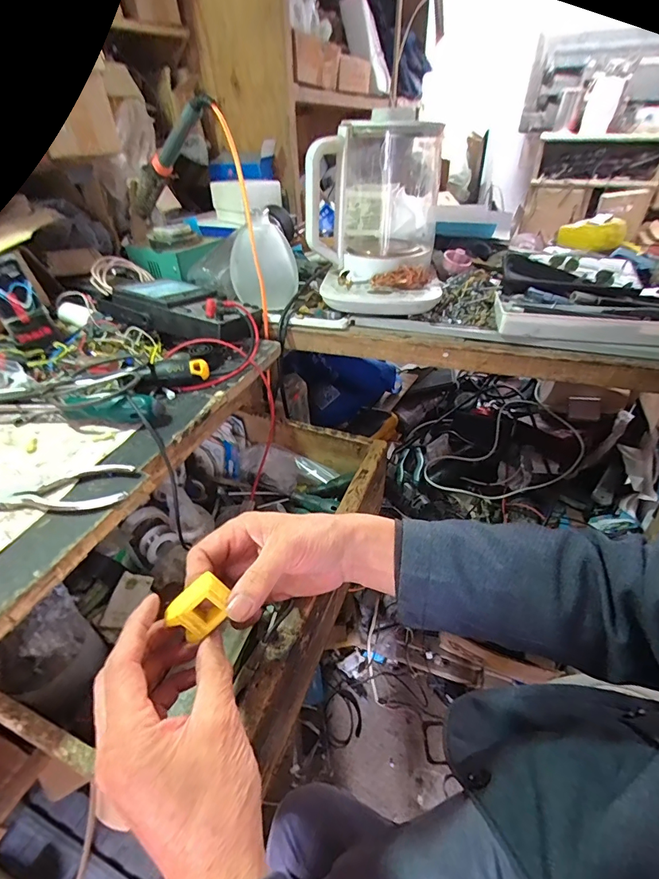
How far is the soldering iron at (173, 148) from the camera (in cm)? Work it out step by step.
Opposite edges: (202, 93), (134, 215)
Physical span across the line of sight ≈ 19.1 cm
Span in the image = √((202 - 134)² + (215 - 93)²) = 140 px
Focal length ≈ 420 px
Distance = focal length · physical span / span in the image = 420 · 19.1 / 140 = 57.3 cm
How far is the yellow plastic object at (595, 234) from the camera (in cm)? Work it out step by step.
Opposite edges: (556, 234), (627, 234)
Physical span across the line of sight ≈ 10.7 cm
Span in the image = 627 - 556 = 71 px
Distance = focal length · physical span / span in the image = 420 · 10.7 / 71 = 63.3 cm
